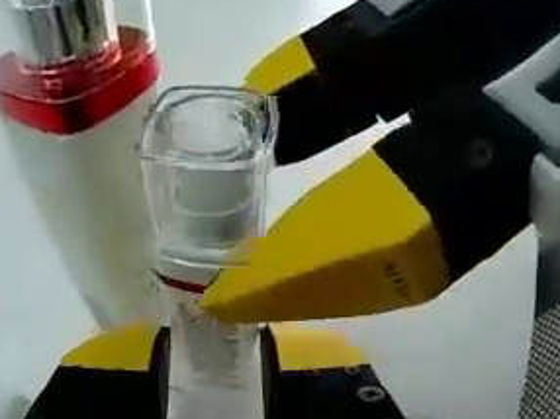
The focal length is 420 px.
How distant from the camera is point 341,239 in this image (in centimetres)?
6.7

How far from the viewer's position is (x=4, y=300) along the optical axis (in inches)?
6.78

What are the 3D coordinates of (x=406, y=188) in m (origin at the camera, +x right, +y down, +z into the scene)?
(0.021, -0.003, 0.065)

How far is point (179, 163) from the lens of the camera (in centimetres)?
7.8

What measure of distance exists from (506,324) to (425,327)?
0.047 metres

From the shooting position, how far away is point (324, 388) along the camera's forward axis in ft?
0.261

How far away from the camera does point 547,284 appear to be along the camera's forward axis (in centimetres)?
20.5

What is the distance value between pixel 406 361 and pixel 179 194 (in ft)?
0.461

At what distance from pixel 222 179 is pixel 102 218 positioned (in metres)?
0.041

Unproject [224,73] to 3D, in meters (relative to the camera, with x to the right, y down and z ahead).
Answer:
(-0.048, -0.120, 0.351)

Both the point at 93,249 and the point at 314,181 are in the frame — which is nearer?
the point at 93,249

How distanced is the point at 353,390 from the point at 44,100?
91 millimetres

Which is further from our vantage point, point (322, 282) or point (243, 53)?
point (243, 53)

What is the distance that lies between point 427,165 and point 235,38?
1.293 ft

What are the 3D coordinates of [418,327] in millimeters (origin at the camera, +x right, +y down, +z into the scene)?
(67, 58, 186)

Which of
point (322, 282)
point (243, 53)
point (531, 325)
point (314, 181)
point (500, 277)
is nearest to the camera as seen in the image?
point (322, 282)

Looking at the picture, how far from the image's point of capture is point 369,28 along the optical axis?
96mm

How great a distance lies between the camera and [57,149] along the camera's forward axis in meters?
0.085

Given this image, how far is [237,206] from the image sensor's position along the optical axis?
0.083 m

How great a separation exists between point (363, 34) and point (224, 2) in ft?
1.550

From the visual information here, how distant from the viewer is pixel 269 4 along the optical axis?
501 millimetres

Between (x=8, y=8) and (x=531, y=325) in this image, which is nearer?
(x=8, y=8)

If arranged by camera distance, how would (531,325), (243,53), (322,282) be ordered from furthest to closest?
(243,53), (531,325), (322,282)
